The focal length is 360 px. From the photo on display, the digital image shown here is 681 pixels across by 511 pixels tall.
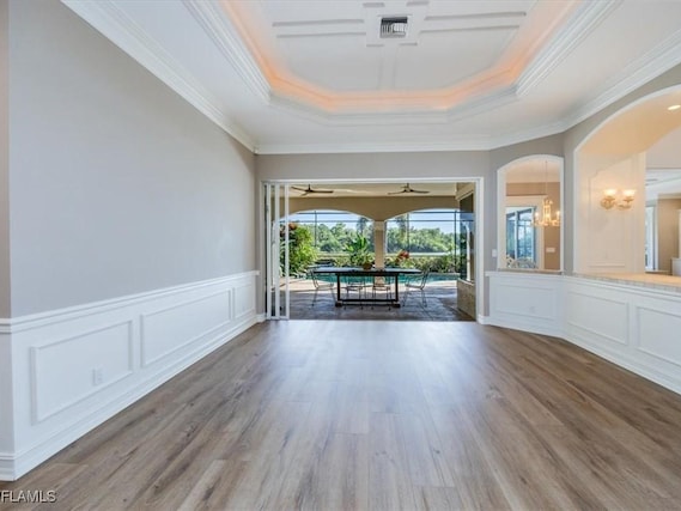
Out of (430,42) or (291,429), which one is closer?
(291,429)

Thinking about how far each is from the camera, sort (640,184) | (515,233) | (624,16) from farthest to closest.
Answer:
(515,233) → (640,184) → (624,16)

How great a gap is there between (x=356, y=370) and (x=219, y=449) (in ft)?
5.52

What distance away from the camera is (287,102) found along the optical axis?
462 cm

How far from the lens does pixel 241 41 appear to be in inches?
132

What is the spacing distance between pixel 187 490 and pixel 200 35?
3.29 meters

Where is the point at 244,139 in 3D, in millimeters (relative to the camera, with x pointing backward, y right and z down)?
(-5578, -1450, -1774)

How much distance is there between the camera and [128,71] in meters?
3.00

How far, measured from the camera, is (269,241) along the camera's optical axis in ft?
20.7

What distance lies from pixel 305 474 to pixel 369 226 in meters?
12.3

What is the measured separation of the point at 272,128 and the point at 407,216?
30.9 feet

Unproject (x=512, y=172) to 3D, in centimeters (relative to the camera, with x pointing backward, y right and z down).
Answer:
(-780, 382, -183)

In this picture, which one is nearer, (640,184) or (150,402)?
(150,402)

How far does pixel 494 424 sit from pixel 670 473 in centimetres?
95

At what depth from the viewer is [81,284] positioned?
2.55 metres

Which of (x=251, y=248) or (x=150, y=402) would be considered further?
(x=251, y=248)

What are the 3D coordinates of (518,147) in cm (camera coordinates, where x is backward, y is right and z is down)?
(-536, 272, -164)

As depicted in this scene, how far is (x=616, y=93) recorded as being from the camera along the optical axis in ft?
12.3

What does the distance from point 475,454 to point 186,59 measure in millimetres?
4000

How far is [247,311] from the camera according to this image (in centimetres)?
575

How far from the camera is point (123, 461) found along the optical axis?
2.21m

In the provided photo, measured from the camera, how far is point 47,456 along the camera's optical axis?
2249mm

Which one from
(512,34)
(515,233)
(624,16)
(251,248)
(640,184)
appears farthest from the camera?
(515,233)
